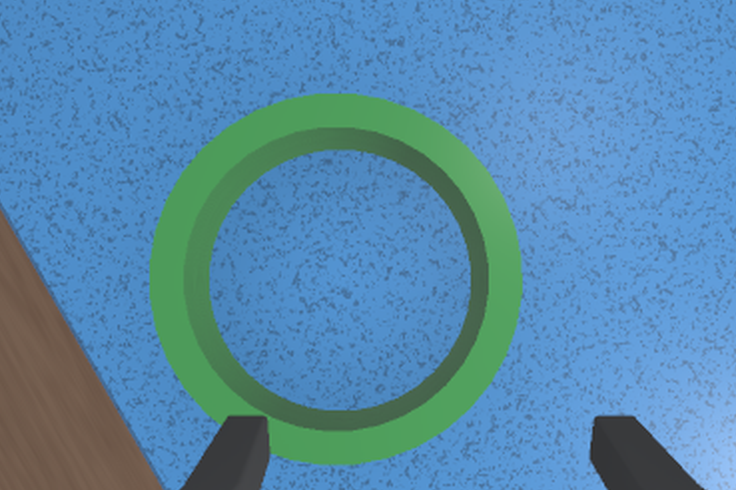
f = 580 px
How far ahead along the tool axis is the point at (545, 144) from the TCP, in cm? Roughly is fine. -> around 7 cm
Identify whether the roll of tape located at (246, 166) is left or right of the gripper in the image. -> left
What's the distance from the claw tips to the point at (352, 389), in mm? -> around 50 mm
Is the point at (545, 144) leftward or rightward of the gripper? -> right
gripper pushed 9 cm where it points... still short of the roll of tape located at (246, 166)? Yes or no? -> no
